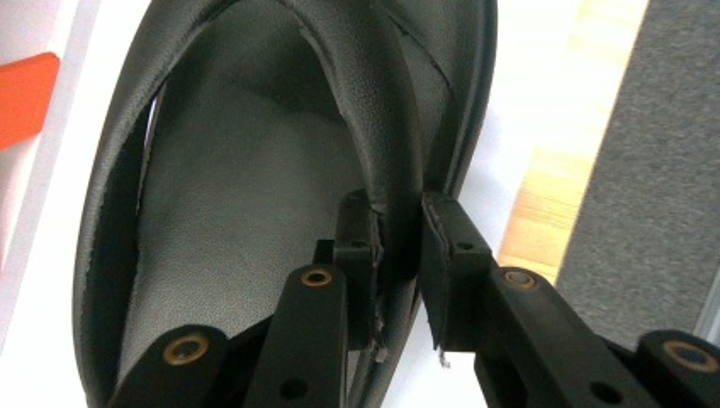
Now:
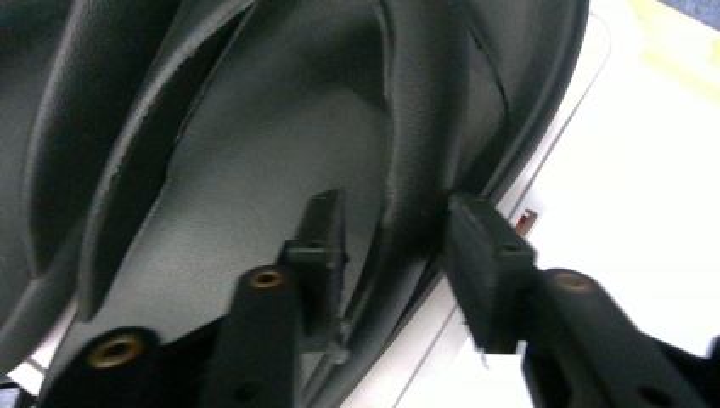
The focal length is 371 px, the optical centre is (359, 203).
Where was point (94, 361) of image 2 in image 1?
on the gripper
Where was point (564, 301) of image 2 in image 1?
on the gripper
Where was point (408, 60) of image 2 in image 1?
moved
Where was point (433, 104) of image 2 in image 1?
moved
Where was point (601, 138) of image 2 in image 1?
out of view
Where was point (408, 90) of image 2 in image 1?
moved
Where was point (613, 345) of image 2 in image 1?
on the gripper
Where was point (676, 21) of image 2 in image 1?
out of view
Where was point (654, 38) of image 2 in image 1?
out of view
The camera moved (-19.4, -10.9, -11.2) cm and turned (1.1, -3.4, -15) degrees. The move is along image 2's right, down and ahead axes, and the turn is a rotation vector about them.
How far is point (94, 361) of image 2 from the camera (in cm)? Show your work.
In image 1: it moves with the camera, so can't triangulate
Depth ≈ 5.4 cm
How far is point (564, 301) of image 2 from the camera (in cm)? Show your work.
In image 1: it moves with the camera, so can't triangulate
Depth ≈ 6.4 cm
